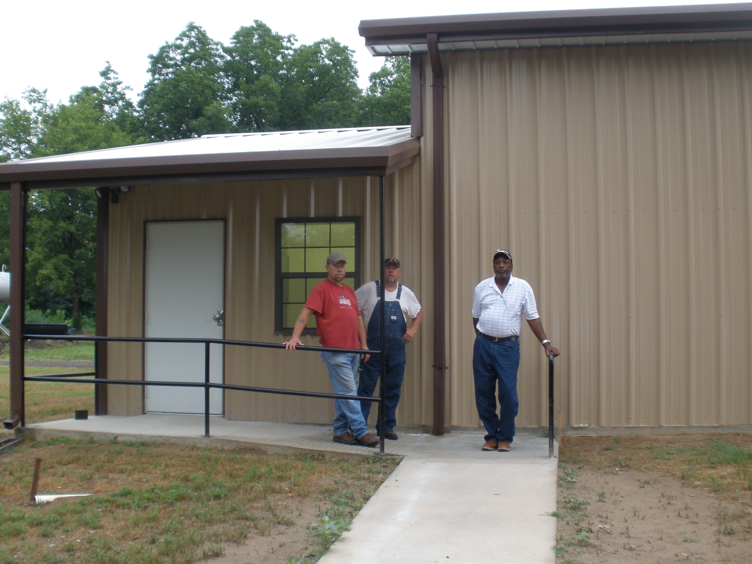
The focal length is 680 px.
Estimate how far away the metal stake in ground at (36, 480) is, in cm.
461.3
